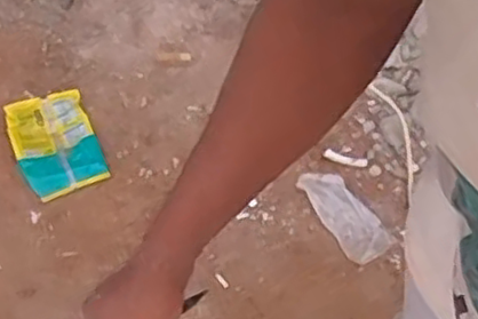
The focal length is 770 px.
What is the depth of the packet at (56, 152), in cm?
163.5
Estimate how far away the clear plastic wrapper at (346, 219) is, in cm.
157.0
